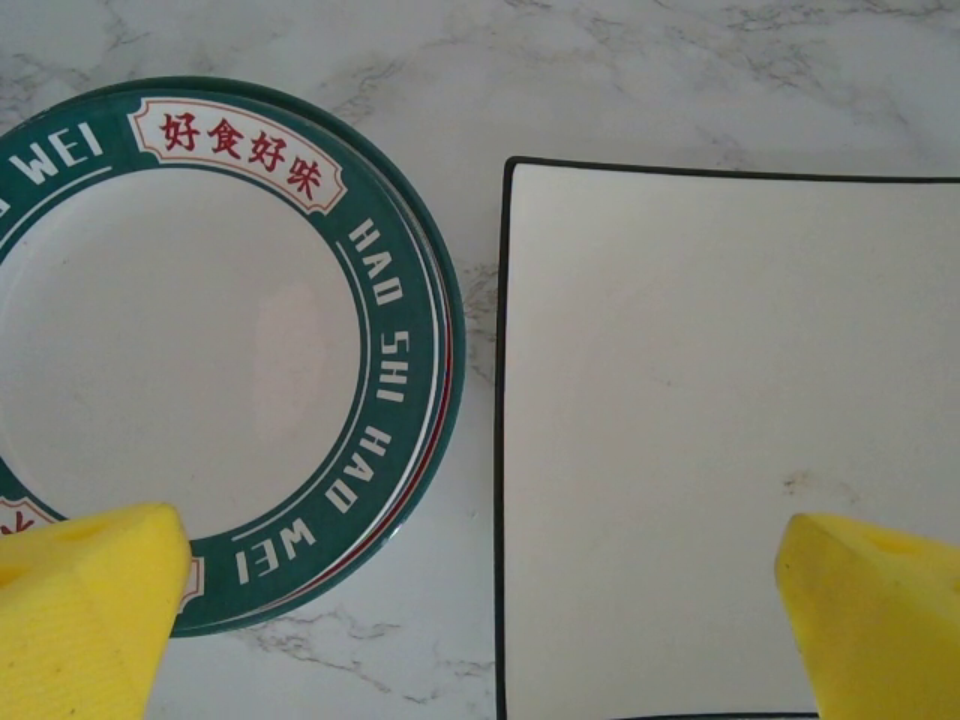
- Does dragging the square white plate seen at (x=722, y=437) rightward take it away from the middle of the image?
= yes
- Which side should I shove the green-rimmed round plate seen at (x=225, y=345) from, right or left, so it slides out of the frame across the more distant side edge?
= left
